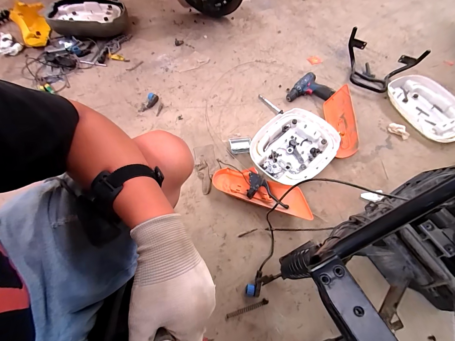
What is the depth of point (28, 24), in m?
1.067
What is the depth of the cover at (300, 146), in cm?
89.4
